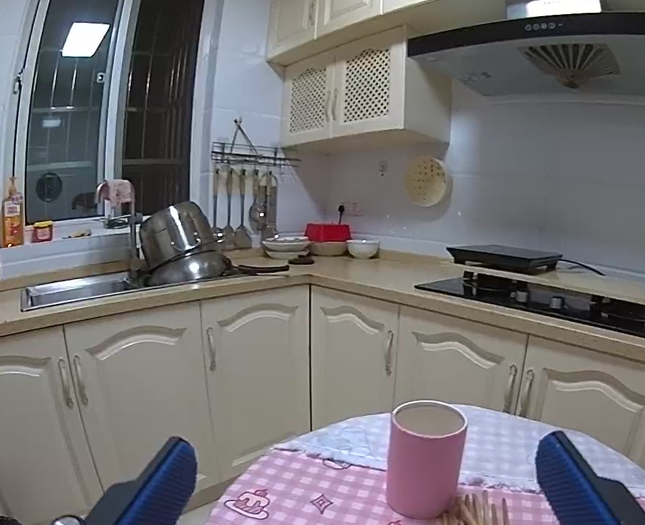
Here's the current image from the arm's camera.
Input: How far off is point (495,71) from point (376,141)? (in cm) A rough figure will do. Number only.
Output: 64
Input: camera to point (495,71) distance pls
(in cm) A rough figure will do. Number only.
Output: 125
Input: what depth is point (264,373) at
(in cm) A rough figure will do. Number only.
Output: 140
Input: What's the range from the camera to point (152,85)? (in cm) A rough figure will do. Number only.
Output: 164
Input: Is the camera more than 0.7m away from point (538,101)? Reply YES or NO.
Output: YES
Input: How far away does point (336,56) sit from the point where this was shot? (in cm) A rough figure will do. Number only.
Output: 168
